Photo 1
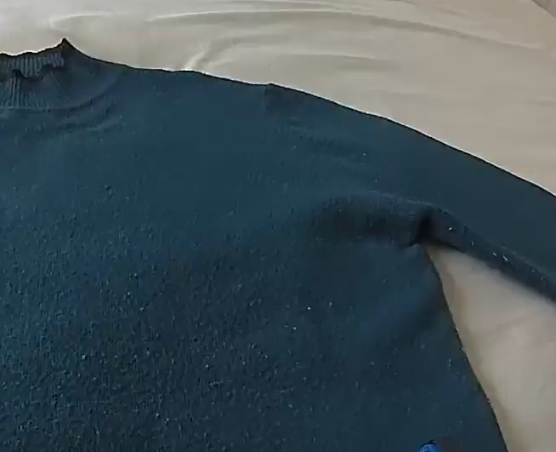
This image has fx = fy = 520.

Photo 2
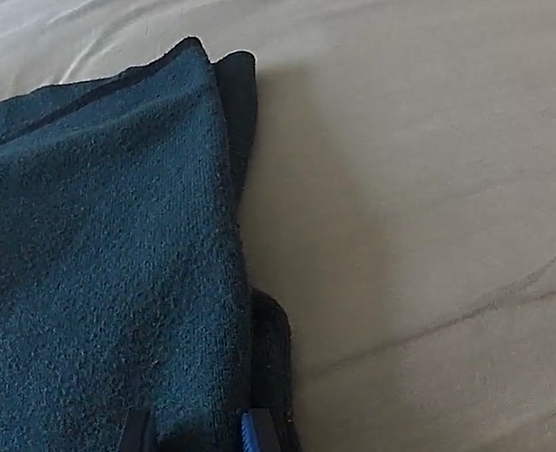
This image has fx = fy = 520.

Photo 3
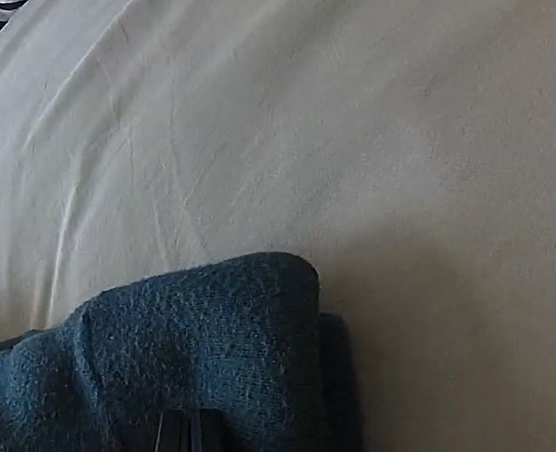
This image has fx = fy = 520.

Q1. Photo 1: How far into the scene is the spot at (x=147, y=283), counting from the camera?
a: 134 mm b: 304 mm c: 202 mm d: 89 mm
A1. c

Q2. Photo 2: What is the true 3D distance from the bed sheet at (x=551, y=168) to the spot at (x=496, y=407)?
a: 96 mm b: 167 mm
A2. a

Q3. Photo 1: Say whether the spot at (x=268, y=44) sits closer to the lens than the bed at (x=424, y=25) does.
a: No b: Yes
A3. b

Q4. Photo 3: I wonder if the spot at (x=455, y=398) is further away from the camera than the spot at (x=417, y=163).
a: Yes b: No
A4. b

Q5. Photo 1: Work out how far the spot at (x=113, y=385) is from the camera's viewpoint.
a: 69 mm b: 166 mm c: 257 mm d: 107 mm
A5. b

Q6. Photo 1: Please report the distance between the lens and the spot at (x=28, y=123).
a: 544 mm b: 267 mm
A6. b

